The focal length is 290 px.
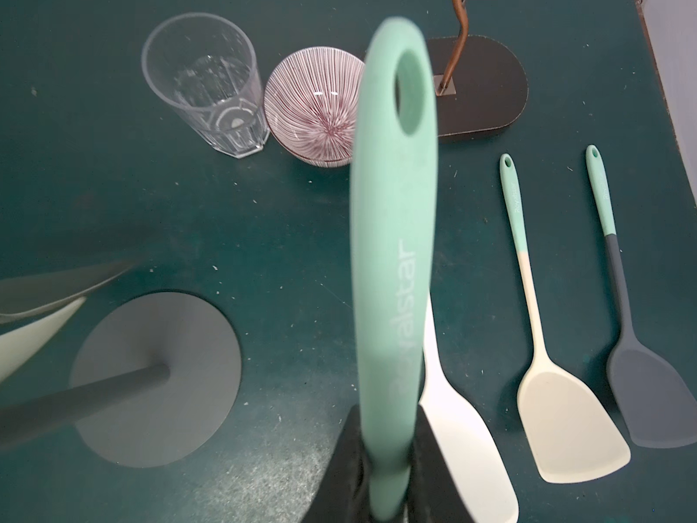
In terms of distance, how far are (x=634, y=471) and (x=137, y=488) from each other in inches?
19.23

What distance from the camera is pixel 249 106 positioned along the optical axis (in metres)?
0.28

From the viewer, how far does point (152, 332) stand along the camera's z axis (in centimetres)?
30.3

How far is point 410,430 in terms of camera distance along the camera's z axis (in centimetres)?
7.3

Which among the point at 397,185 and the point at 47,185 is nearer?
the point at 397,185

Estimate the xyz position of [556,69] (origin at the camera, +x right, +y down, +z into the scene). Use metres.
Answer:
(0.283, -0.243, 0.362)

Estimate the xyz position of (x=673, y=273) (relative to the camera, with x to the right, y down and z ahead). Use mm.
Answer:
(405, 15, 319)

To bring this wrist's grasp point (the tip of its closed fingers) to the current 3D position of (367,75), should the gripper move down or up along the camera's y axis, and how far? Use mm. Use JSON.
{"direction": "up", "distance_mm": 82}

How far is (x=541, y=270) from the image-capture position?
1.044 ft

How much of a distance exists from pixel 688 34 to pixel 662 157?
7.60 inches

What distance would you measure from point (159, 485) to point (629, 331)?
1.625ft

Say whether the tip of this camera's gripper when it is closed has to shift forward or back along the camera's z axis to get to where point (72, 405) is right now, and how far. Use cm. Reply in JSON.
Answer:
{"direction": "forward", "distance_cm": 10.5}

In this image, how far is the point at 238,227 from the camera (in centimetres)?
32.3

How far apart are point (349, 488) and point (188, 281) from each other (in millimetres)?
295

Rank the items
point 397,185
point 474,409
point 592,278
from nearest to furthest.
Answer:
point 397,185 → point 474,409 → point 592,278

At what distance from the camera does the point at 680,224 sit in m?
0.33

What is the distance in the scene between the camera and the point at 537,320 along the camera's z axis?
0.30m

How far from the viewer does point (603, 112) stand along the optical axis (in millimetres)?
353

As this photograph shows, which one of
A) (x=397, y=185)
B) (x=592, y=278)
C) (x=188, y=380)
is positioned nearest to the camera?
(x=397, y=185)

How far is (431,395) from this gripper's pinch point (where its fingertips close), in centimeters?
21.3

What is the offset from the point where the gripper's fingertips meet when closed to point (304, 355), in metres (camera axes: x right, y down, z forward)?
(-0.054, 0.038, 0.207)

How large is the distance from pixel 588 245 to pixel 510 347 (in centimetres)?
15.6

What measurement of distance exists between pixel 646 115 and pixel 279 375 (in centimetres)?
56.1

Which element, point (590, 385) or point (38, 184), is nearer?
point (590, 385)

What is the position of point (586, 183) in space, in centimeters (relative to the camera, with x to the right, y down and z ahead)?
(30.1, -9.2, 33.6)

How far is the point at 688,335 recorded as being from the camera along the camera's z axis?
0.31 meters

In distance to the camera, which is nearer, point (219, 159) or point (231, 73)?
point (231, 73)
